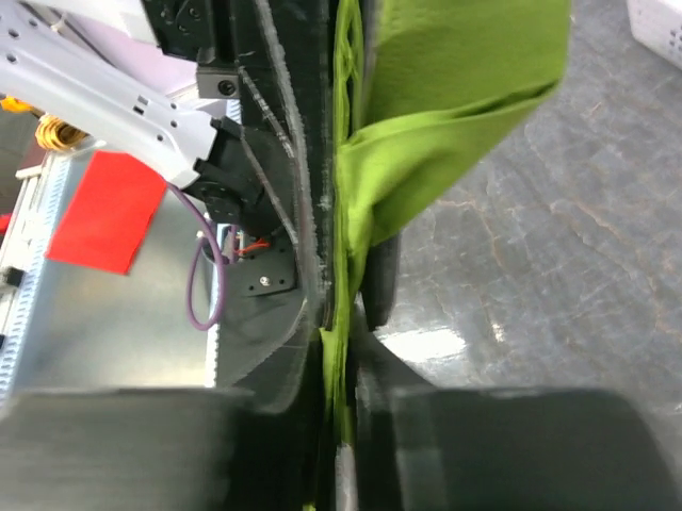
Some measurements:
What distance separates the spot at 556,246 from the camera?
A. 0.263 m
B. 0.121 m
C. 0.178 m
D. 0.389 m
D
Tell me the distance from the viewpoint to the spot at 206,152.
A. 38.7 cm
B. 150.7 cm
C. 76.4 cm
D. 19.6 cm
A
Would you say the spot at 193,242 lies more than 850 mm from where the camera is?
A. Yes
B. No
B
